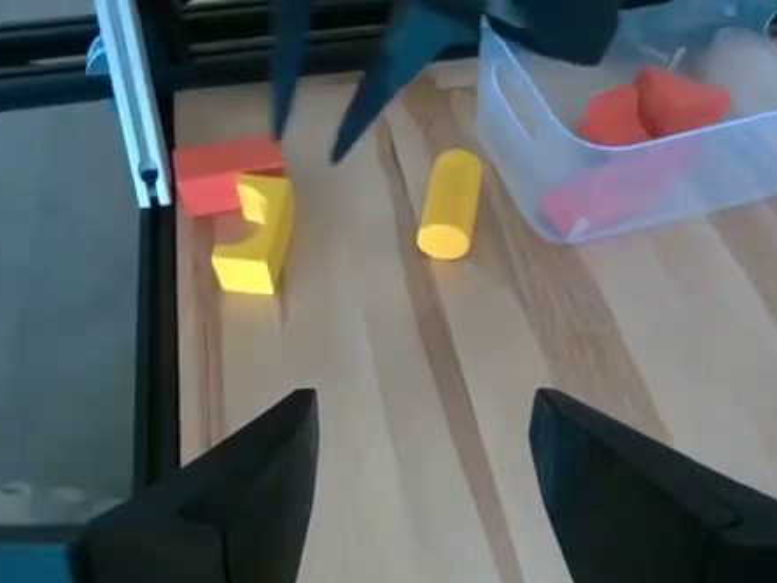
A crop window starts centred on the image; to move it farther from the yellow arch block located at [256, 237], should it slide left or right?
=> right
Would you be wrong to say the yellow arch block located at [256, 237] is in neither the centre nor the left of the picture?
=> yes
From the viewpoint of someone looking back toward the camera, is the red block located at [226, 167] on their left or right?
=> right
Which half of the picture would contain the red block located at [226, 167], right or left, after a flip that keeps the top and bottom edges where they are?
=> right
